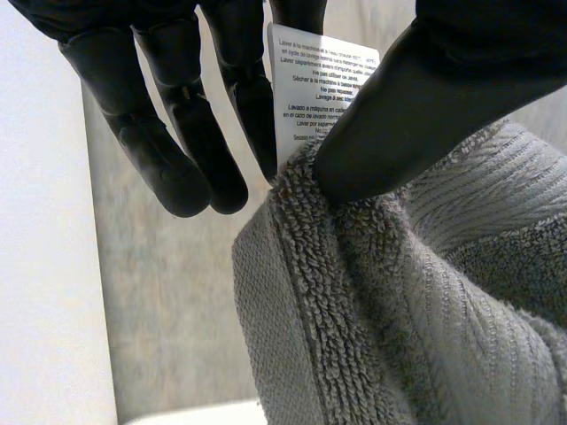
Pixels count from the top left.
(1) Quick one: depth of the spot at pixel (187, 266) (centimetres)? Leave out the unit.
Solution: 66.4
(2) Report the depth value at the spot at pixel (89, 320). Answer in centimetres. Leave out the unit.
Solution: 58.2
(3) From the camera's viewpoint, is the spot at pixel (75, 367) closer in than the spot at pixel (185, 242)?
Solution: Yes
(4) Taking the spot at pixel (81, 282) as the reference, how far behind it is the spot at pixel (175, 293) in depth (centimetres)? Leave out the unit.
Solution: 8.7
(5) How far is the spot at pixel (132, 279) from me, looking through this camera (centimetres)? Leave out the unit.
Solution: 65.8
